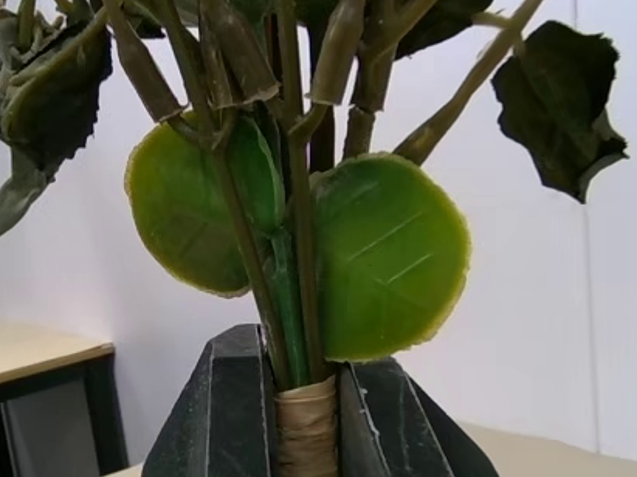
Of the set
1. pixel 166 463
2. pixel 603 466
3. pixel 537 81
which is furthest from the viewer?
pixel 603 466

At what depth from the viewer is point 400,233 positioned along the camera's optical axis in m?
0.08

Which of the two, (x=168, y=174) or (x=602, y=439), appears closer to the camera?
(x=168, y=174)

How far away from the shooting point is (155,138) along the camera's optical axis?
8.3 cm

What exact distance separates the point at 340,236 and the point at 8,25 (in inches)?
2.58

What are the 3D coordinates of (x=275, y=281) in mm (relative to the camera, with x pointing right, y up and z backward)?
(-6, -6, -80)

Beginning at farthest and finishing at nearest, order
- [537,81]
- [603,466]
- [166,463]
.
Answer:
[603,466] → [537,81] → [166,463]

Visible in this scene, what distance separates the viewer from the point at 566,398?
643 millimetres

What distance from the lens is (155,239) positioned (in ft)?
0.27

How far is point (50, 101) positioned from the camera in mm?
99

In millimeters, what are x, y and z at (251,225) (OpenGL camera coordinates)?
(-9, 2, -80)

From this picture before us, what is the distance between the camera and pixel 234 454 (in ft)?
0.20

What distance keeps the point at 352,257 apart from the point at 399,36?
0.03m

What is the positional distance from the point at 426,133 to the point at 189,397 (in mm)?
49

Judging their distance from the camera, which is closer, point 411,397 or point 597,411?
point 411,397

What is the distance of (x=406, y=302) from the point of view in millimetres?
79

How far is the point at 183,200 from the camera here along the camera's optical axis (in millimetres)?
81

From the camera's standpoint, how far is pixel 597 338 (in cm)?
61.5

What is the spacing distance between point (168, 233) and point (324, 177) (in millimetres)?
22

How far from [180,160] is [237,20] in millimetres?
19

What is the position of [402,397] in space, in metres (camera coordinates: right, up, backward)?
(0.010, -0.020, -0.076)

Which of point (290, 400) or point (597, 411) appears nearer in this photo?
point (290, 400)
